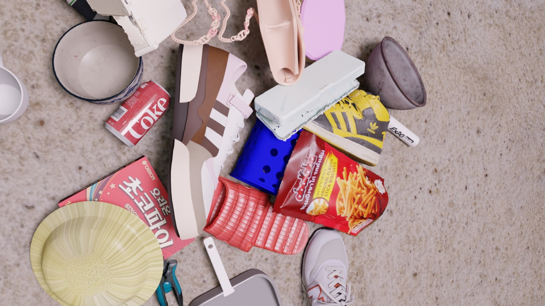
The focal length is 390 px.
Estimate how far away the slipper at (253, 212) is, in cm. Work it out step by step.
Edge pixels: (211, 205), (307, 241)
Physical size across the view: about 17.2 cm
Size in the image = sqrt((307 - 211)^2 + (241 - 205)^2) = 103 px
Depth = focal length * physical size / size in the image = 390 * 17.2 / 103 = 65.1 cm
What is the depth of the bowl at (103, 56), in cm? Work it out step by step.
Edge pixels: (51, 62), (142, 62)
Physical size across the view: about 12.8 cm
Size in the image = 142 - 51 = 91 px
Depth = focal length * physical size / size in the image = 390 * 12.8 / 91 = 54.9 cm
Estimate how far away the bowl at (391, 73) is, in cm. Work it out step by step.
Edge pixels: (393, 38), (393, 109)
Physical size across the view: about 13.3 cm
Size in the image = 109 - 38 = 71 px
Depth = focal length * physical size / size in the image = 390 * 13.3 / 71 = 73.1 cm
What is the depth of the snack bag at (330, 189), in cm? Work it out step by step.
Edge pixels: (285, 169), (387, 203)
Physical size across the view: about 18.2 cm
Size in the image = sqrt((387 - 285)^2 + (203 - 169)^2) = 108 px
Depth = focal length * physical size / size in the image = 390 * 18.2 / 108 = 65.7 cm
